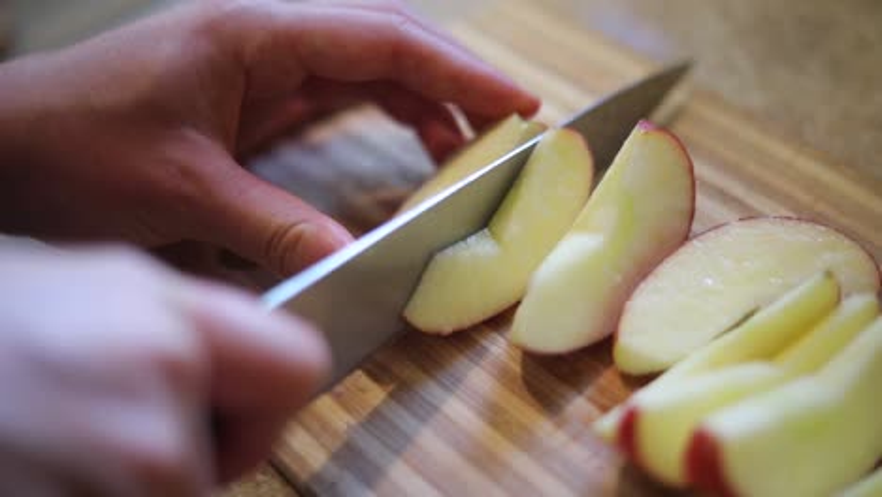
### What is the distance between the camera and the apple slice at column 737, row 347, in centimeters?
34.7 centimeters

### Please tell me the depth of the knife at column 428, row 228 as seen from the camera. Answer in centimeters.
38.5 centimeters

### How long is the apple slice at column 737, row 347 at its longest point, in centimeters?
7.6 centimeters

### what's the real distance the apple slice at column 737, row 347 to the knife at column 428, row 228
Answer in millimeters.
97 millimeters

